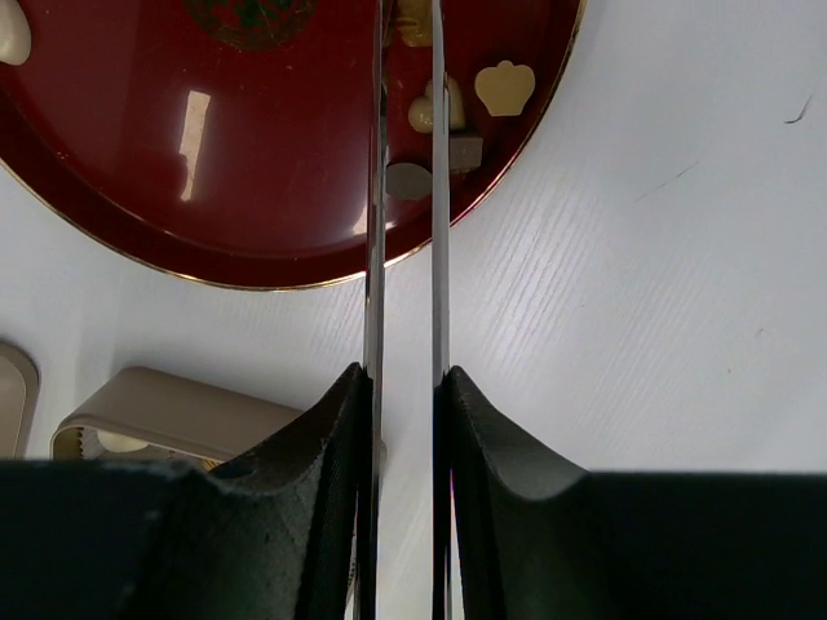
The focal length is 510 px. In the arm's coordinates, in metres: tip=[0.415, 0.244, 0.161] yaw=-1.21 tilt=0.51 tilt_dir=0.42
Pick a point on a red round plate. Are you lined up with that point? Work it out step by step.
Red round plate: at (194, 132)
Where the gripper would land: (419, 252)
Offset right in the picture ~ -0.115 m
Offset up in the picture ~ 0.064 m
Picture right, in the arm's axes = (cos(yaw), sin(yaw)) = (cos(-1.21), sin(-1.21)) = (0.353, -0.936)
Picture up, in the arm's axes = (-sin(yaw), cos(yaw)) = (0.936, 0.353)
Move = offset right * picture right + offset up * picture up = -0.115 * (0.353, -0.936) + 0.064 * (0.936, 0.353) = (0.019, 0.130) m
Goal = tip + move = (0.415, 0.244) + (0.019, 0.130) = (0.434, 0.374) m
Length of the move = sqrt(0.019**2 + 0.130**2) = 0.131 m
Lined up (within 0.02 m)? 0.131 >= 0.02, so no
